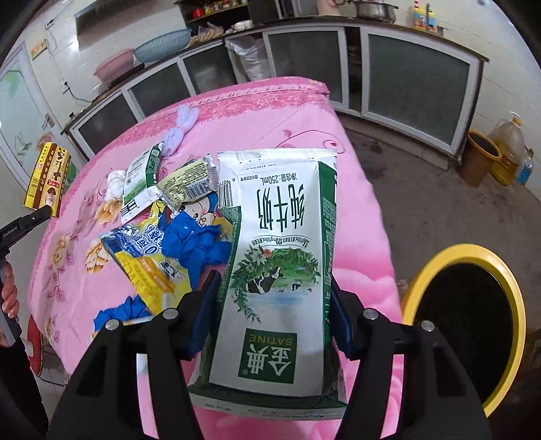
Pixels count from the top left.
How far off is the spot at (221, 55) from whoever took this picture, in meters? Roughly is fine. Number only.
1.32
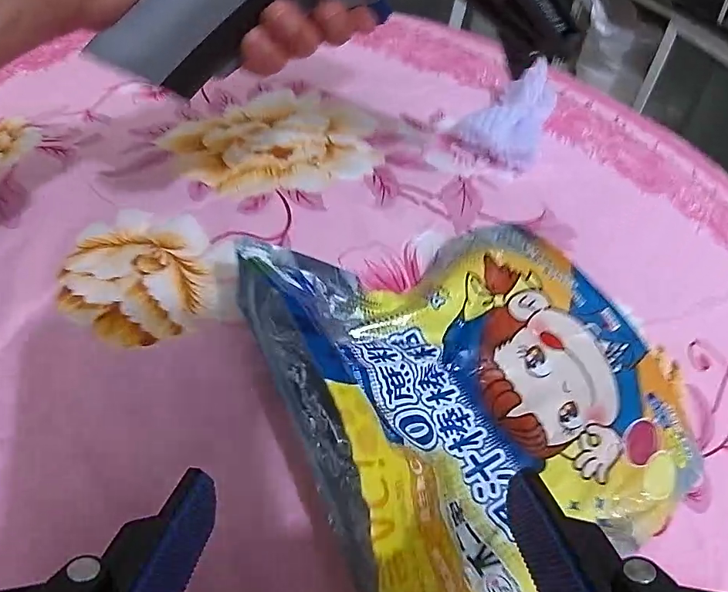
How far off is the spot at (350, 499) from whoever took this picture, in meters? Roughly is fine. Number only.
0.11
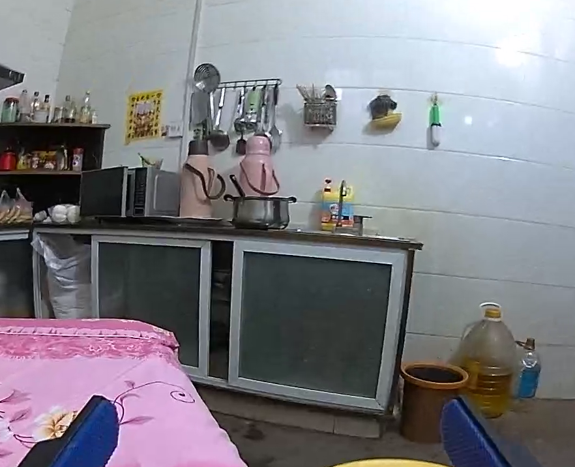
How far off is the spot at (269, 23) from whoever took this picture, in meters? Roughly is fine. Number only.
2.04
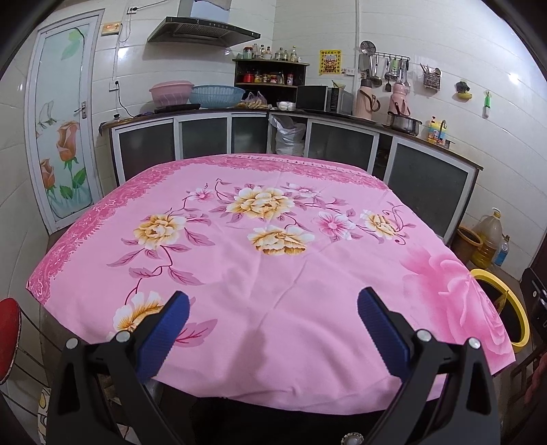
How far off is the spot at (213, 68) from whoever took this picture, in meters? Roughly is fine. Number only.
1.64
